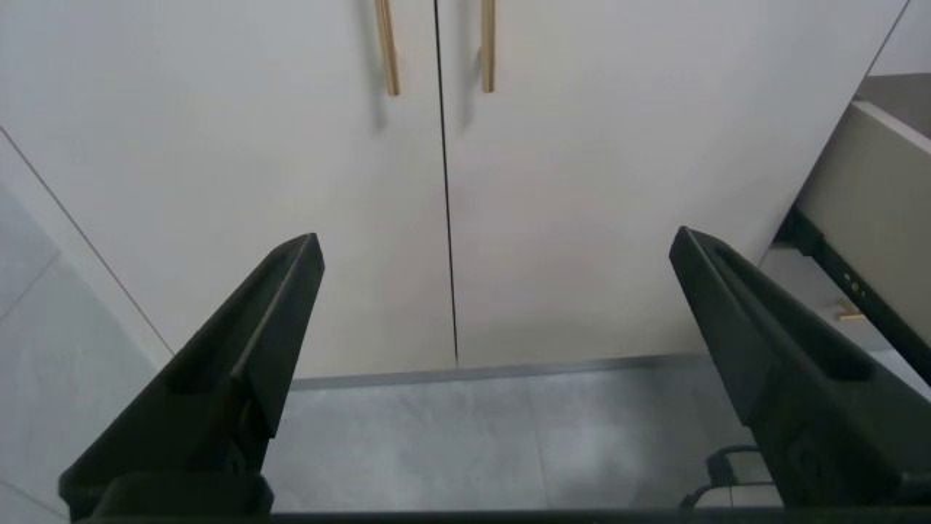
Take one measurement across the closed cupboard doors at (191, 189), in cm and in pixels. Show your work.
Physical size ≈ 37.9 cm
Endpoints: (48, 189), (444, 189)
Apparent size = 444 − 48 = 396 px
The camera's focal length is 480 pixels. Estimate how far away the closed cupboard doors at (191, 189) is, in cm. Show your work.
Depth = focal length × physical size / apparent size = 480 × 37.9 / 396 = 45.9 cm
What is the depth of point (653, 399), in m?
0.766
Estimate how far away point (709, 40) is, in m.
0.392
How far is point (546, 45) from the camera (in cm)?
39.3
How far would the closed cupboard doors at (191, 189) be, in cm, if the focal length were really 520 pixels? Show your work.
Depth = focal length × physical size / apparent size = 520 × 37.9 / 396 = 49.8 cm
